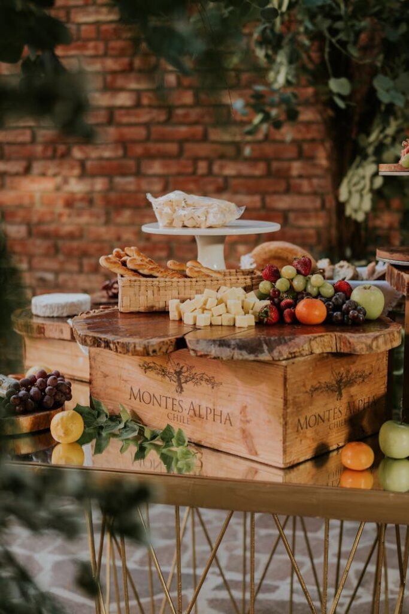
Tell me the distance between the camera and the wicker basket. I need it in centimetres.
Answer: About 230cm.
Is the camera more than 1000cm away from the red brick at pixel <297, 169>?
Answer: No.
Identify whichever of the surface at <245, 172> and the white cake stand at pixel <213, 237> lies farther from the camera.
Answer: The surface at <245, 172>.
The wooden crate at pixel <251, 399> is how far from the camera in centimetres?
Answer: About 203cm.
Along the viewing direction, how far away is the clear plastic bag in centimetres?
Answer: About 244cm.
